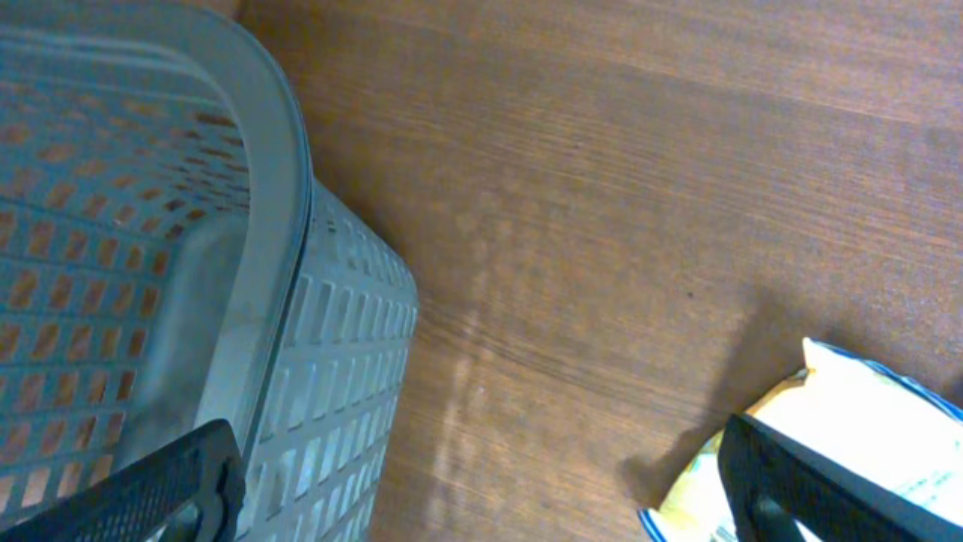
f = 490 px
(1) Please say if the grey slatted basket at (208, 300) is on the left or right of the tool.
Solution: I'm going with left.
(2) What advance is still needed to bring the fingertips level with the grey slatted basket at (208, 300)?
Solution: Looks like 301 millimetres.
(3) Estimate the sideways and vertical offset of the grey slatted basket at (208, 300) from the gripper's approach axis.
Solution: Shift 242 millimetres to the left and 138 millimetres down.
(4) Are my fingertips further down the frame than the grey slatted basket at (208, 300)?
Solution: Yes.
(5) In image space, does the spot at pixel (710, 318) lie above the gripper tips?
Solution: Yes.
